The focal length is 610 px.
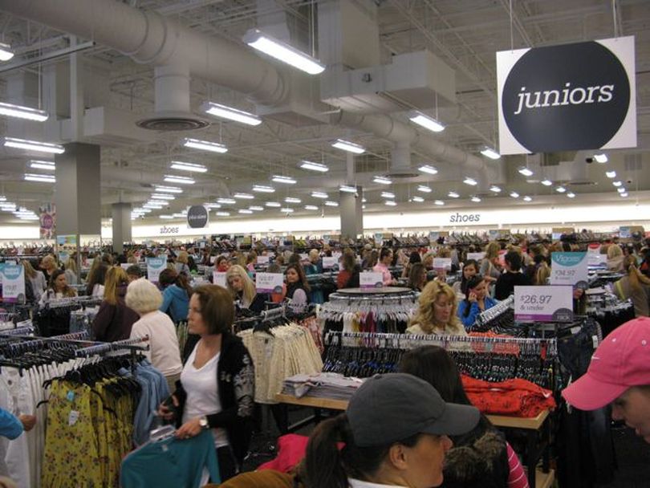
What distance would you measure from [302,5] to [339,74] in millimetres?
1649

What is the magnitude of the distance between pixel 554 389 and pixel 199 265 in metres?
12.9

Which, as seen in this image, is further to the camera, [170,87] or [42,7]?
[170,87]

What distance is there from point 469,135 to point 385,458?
2339 cm

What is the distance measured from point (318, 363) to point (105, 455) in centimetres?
170

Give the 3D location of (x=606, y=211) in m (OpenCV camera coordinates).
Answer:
(14.67, -1.70, 32.00)

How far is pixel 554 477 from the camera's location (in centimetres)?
399

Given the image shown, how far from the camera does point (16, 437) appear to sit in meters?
3.12

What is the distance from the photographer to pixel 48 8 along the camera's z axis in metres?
7.36

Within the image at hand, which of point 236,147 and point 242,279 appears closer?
point 242,279

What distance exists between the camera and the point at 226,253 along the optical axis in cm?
1769

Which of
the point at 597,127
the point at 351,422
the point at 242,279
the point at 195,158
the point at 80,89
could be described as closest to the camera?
the point at 351,422

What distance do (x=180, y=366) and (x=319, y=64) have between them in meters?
4.93

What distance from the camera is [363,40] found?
10.8m

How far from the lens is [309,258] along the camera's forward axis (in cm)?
1417

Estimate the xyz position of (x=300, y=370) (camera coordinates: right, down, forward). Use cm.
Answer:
(-18, 94, 455)

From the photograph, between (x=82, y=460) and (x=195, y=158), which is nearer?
(x=82, y=460)

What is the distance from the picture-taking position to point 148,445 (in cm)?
273

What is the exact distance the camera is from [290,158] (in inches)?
1091

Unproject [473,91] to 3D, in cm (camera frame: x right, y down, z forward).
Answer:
(426, -438, 1767)

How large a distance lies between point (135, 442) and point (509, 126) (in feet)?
13.0

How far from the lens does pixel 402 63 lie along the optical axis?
9.99 metres

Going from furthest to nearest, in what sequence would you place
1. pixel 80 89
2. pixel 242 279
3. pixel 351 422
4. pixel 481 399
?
pixel 80 89, pixel 242 279, pixel 481 399, pixel 351 422
